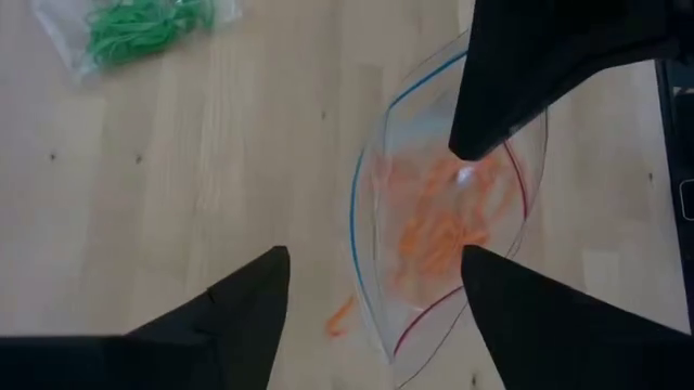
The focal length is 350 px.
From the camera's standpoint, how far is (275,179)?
0.33 metres

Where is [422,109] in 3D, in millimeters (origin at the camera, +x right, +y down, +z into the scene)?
(75, -92, 364)

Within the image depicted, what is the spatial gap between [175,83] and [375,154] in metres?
0.20

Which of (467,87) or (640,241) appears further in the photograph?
(640,241)

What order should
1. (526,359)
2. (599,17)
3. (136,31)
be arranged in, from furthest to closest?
(136,31)
(599,17)
(526,359)

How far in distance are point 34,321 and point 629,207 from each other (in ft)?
1.90

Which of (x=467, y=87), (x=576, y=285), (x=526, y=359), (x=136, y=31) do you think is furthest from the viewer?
(x=576, y=285)

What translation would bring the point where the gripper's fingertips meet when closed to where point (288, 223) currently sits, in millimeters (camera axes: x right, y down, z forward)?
(-66, 5, 216)

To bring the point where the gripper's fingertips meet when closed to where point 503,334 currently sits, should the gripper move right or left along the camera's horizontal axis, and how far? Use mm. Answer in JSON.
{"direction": "right", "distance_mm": 27}

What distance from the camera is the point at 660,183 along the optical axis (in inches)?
15.37

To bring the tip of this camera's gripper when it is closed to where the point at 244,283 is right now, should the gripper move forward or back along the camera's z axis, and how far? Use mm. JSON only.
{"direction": "back", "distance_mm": 33}

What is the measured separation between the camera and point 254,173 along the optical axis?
32.9cm

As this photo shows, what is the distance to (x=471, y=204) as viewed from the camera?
353 mm

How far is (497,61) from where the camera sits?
12.9cm

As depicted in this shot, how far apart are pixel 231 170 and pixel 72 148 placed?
14.0 centimetres

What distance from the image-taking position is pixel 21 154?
30.3 cm

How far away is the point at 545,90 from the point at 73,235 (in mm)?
360

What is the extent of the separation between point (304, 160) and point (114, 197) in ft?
0.56

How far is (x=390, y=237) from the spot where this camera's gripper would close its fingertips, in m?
0.23

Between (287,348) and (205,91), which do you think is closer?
(287,348)

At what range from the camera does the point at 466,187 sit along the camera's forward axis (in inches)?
13.99

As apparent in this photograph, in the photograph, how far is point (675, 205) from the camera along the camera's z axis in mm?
384

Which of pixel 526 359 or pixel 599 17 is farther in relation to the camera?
pixel 599 17

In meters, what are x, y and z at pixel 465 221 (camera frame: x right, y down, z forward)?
(0.115, 0.023, 0.348)

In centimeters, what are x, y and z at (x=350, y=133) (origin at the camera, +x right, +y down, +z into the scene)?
(0.1, -6.4, 34.9)

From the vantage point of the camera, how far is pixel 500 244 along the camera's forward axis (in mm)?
351

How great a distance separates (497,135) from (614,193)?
13.16 inches
